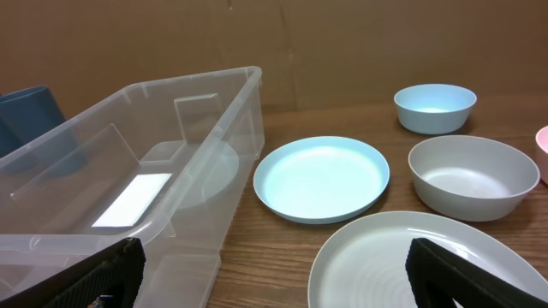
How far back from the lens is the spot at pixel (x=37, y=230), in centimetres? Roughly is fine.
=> 35 centimetres.
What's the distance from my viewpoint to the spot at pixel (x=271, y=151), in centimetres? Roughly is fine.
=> 50 centimetres.
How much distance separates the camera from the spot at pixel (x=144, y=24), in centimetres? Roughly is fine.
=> 59 centimetres.
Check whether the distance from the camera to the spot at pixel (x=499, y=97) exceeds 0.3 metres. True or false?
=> True.
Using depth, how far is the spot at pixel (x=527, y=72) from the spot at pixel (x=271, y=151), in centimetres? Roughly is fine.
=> 49 centimetres.
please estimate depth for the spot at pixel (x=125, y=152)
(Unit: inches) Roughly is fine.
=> 20 inches.
